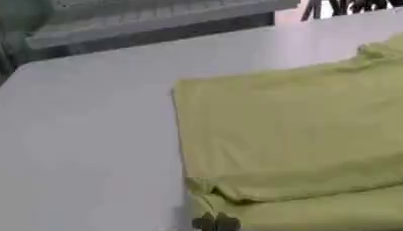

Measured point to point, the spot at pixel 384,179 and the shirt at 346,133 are 6.5cm apart.
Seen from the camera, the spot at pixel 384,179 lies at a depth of 27.8cm.
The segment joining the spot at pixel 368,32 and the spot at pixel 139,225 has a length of 51.2cm.
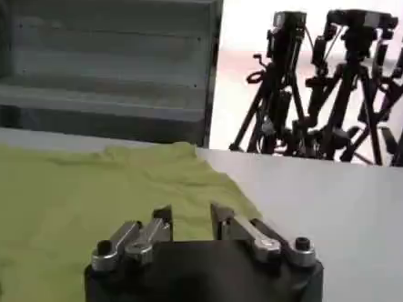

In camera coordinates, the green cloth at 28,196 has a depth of 32.8cm.
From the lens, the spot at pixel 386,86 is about 128.8cm away.
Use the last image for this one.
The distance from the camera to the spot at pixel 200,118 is 97.1cm.
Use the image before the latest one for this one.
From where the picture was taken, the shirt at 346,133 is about 33.1cm away.
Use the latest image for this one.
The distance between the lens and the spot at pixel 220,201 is 36.5cm.
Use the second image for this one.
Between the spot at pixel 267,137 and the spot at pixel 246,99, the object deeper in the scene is the spot at pixel 246,99.
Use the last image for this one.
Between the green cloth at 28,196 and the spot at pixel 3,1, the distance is 123.1cm.
